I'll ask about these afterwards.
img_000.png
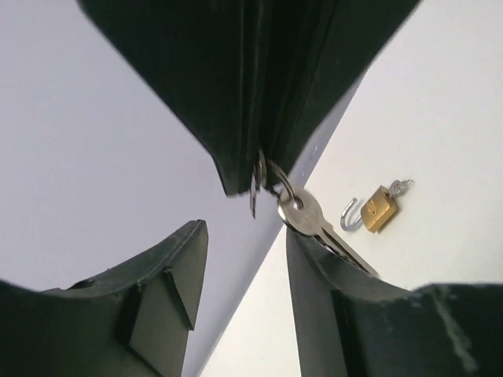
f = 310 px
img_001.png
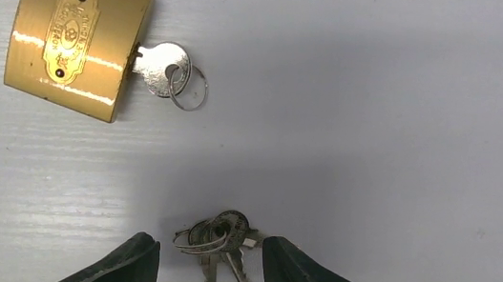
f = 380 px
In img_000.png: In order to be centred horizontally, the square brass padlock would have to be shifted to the left.
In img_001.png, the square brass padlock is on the left.
